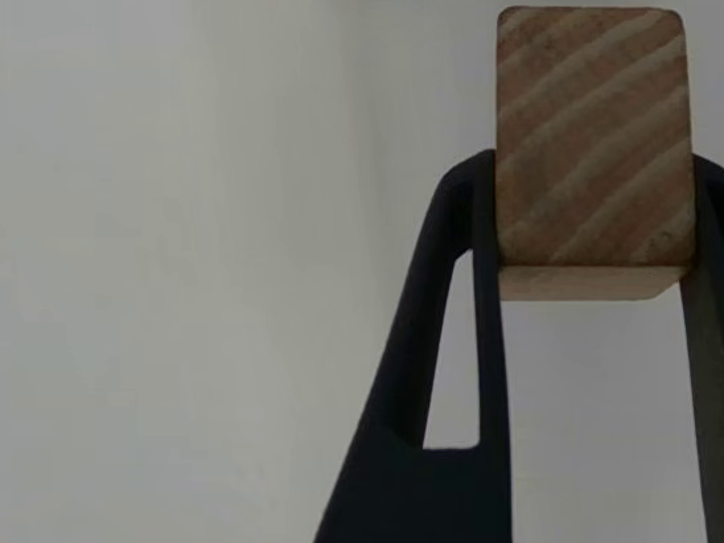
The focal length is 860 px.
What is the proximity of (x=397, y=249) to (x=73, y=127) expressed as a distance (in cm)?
10.6

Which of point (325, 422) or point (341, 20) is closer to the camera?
point (341, 20)

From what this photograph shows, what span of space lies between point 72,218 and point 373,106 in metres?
0.102

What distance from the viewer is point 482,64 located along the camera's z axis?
0.261 m

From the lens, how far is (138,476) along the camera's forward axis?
348 millimetres

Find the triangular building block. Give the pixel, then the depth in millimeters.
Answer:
[593,139], 101 millimeters

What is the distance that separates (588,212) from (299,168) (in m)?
0.188

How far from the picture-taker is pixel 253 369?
322mm

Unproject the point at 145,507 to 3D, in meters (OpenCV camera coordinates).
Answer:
(-0.080, 0.090, 0.356)

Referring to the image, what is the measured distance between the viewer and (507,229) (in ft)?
0.337

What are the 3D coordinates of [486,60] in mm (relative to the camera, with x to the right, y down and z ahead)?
(39, -66, 260)

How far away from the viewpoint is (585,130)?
10.1 cm

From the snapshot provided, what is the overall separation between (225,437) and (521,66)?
0.260 meters

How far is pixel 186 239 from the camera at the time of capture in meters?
0.295

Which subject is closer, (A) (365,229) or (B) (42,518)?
(A) (365,229)

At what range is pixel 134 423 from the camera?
33.5cm

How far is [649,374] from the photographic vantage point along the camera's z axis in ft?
1.060

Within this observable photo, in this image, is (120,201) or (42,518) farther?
(42,518)
